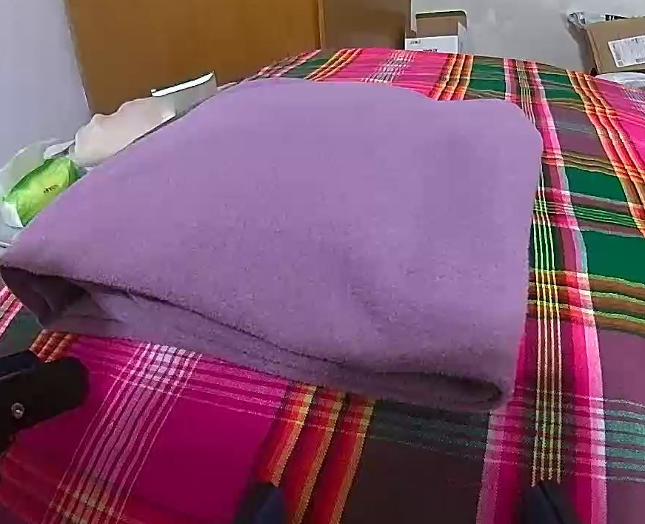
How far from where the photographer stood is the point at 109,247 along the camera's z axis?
16.1 cm

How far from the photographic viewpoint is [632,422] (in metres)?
0.11

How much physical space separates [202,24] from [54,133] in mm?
550

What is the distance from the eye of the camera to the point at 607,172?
24.2 cm

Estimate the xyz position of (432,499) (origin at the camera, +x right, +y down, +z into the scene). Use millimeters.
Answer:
(28, 62, 105)

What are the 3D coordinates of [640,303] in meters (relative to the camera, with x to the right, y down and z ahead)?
(0.126, 0.011, 0.150)

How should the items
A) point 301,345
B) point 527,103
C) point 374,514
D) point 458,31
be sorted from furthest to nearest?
point 458,31 → point 527,103 → point 301,345 → point 374,514

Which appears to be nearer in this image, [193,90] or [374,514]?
[374,514]

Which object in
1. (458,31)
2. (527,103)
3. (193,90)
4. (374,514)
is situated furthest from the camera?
(458,31)

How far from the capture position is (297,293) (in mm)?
143

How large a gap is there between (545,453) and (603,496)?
0.071 ft

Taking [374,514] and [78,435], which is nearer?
[374,514]

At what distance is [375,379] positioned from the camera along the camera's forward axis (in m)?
0.14

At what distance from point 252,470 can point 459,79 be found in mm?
407

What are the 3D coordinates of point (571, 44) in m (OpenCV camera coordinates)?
(0.664, -0.686, 1.078)

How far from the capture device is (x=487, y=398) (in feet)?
0.40

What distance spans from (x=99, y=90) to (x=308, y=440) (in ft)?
4.89

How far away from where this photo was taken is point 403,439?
121 millimetres

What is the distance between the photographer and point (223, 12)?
3.084 feet

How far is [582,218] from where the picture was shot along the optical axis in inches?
7.88

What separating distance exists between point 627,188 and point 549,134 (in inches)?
3.17

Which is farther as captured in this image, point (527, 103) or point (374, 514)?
point (527, 103)

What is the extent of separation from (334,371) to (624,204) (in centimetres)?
18.8
